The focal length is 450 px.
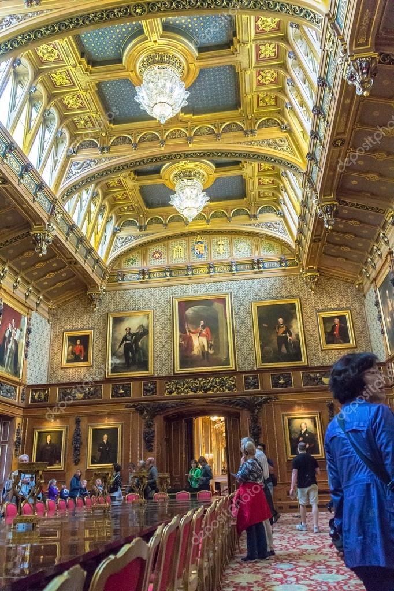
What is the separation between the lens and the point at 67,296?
18.0m

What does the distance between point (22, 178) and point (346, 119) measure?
25.5 feet

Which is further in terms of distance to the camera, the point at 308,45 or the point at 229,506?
the point at 308,45

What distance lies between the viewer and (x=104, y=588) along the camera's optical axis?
1.57 metres

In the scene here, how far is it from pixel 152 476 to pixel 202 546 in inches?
252

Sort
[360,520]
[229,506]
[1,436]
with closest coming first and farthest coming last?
[360,520], [229,506], [1,436]

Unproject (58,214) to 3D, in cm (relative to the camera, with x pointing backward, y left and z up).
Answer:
(-1339, 409, 240)

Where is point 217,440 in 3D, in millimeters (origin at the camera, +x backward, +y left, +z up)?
(-24781, -1117, -7900)

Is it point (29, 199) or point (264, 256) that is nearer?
point (29, 199)

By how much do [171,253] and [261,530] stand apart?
44.2 ft

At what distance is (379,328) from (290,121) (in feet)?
23.6

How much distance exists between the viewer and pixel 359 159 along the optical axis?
10453 millimetres

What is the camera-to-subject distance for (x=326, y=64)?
28.4 feet

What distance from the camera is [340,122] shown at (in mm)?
9328

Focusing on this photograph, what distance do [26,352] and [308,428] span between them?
9848 millimetres

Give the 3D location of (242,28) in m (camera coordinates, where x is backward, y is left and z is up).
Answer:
(-10.37, -1.05, 6.08)

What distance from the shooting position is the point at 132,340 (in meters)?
17.2

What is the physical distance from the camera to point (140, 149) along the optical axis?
1338 centimetres

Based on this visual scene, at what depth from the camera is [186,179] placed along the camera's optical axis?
1477cm

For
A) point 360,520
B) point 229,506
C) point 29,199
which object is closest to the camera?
point 360,520

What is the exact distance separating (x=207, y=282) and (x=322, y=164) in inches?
312

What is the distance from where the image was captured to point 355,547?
2023mm

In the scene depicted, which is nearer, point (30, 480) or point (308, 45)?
point (30, 480)
